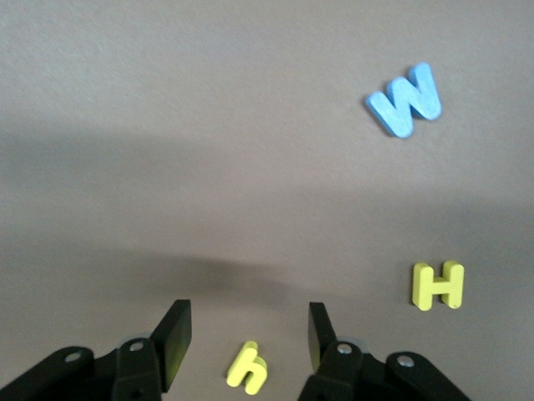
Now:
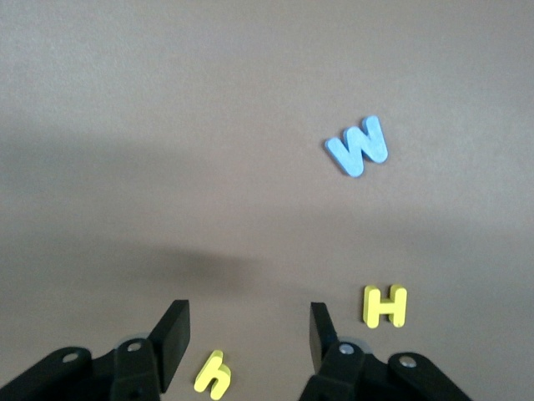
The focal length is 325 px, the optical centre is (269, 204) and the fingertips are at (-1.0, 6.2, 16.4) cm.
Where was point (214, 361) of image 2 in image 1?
[248, 353]
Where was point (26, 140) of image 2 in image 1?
[22, 134]
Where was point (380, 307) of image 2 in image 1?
[432, 286]
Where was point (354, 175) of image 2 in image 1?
[401, 135]
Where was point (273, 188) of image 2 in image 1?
[306, 156]
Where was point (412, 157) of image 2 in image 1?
[469, 111]
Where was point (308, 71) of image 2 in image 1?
[343, 15]
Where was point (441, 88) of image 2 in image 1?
[506, 25]
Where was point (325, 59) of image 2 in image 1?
out of view
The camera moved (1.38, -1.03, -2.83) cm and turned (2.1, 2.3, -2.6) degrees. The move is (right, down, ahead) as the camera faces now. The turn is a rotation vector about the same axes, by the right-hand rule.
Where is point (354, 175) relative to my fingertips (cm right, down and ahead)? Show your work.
Same point in image 1: (401, 135)
Lens distortion: small
Without the rotation = (401, 135) rotated by (-2.1, -2.3, 2.6) degrees = (388, 154)
Parallax in x = 388 - 354 = 34 px
Pixels from centre = 388 - 269 = 119 px
Depth = (focal length * move right - pixels from centre * move ahead) / parallax = (325 * 1.38 - 119 * (-2.83)) / 34 = (448.5 - (-336.77)) / 34 = 785.27 / 34 = 23.1 cm
Right of the camera = (x - centre x) * depth / focal length = (354 - 269) * 23.1 / 325 = 6.0 cm
Down from the camera = (y - centre y) * depth / focal length = (175 - 204) * 23.1 / 325 = -2.1 cm
From the fingertips = (right, down, depth) - fingertips = (6.0, -2.1, 23.1) - (-1.0, 6.2, 16.4) = (7.0, -8.3, 6.7) cm
Would the fingertips close on that exact spot? no
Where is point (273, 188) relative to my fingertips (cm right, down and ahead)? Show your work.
Same point in image 1: (306, 156)
Lens distortion: small
Without the rotation = (306, 156) rotated by (-2.1, -2.3, 2.6) degrees = (295, 170)
Parallax in x = 295 - 273 = 22 px
Pixels from centre = 295 - 269 = 26 px
Depth = (focal length * move right - pixels from centre * move ahead) / parallax = (325 * 1.38 - 26 * (-2.83)) / 22 = (448.5 - (-73.58)) / 22 = 522.08 / 22 = 23.7 cm
Right of the camera = (x - centre x) * depth / focal length = (273 - 269) * 23.7 / 325 = 0.3 cm
Down from the camera = (y - centre y) * depth / focal length = (188 - 204) * 23.7 / 325 = -1.2 cm
From the fingertips = (right, down, depth) - fingertips = (0.3, -1.2, 23.7) - (-1.0, 6.2, 16.4) = (1.3, -7.4, 7.3) cm
Would the fingertips close on that exact spot? no
